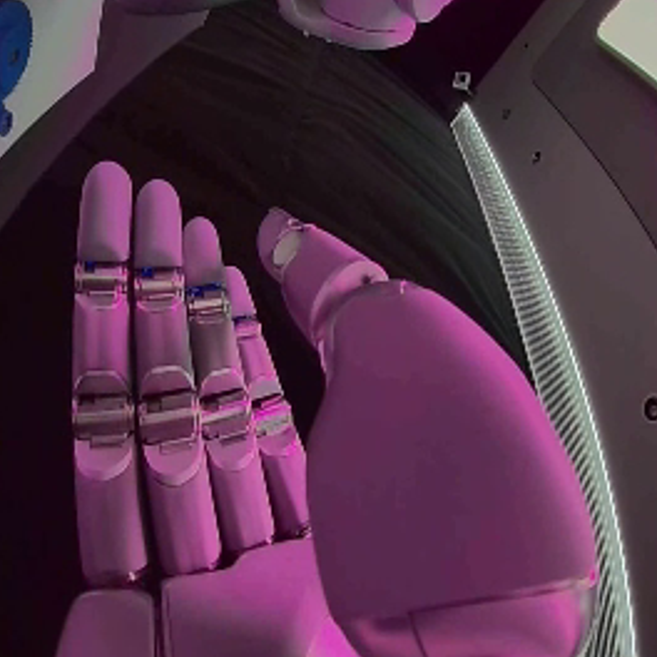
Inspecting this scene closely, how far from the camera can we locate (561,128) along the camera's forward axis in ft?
5.47

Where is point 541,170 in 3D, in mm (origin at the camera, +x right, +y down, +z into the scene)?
(1313, -794, 1751)

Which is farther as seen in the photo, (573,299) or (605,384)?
(573,299)

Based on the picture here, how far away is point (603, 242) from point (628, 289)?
0.25m

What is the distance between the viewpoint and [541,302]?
1447 mm

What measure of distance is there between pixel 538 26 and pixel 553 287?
199.9 cm

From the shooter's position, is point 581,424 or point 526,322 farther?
point 526,322

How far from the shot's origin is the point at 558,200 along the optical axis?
1.59m

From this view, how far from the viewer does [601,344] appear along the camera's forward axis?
119.5 centimetres

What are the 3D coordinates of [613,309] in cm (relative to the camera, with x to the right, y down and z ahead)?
(127.3, -7.7, 118.0)

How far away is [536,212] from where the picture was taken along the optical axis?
1710 mm

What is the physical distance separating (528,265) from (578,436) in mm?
793

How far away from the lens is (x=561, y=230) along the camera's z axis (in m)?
1.53

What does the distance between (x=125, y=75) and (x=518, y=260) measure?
1.82 meters

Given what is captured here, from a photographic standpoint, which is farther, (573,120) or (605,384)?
(573,120)

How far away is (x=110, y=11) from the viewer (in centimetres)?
25.0

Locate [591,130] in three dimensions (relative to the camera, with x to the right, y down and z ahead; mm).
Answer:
(1515, -934, 1469)

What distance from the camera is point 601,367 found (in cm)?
116.6

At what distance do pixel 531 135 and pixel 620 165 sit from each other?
736 millimetres

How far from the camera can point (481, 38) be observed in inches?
92.88

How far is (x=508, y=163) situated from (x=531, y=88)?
0.57 meters
